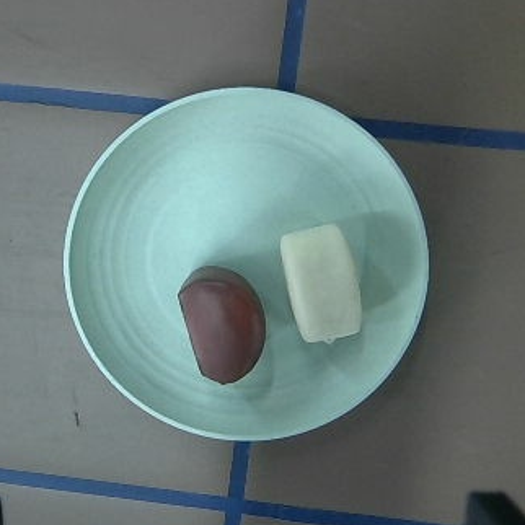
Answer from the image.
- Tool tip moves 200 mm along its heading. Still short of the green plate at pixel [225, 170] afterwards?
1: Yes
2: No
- 1
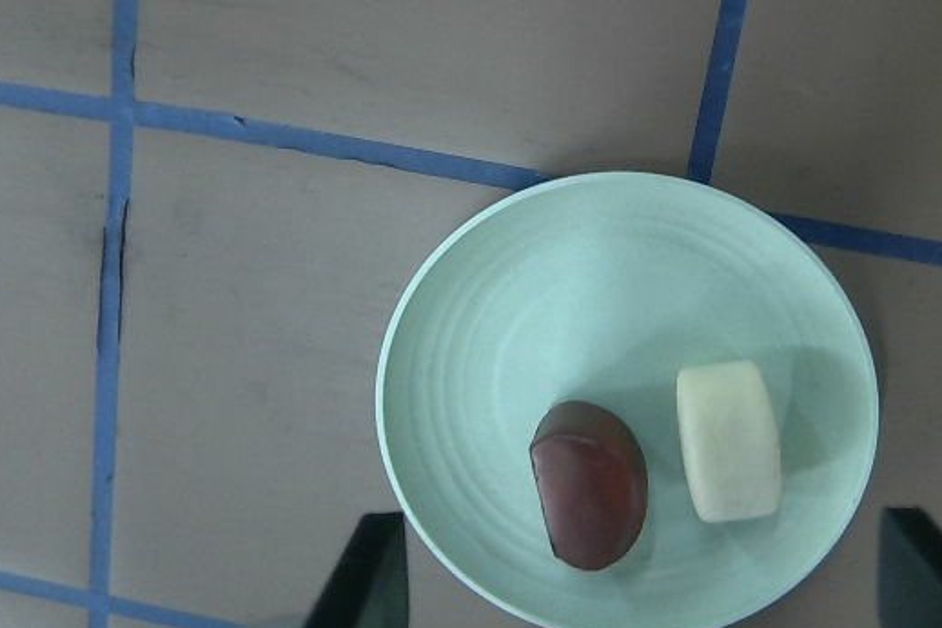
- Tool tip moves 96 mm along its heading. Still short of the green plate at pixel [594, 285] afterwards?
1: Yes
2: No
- 1
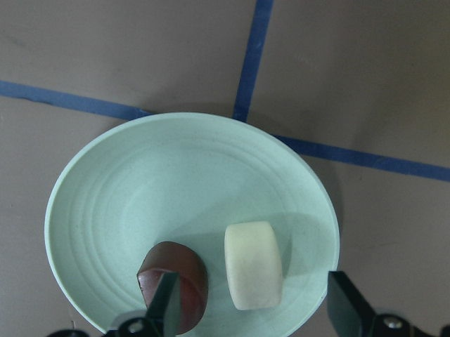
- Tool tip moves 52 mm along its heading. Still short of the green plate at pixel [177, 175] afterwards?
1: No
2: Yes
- 2
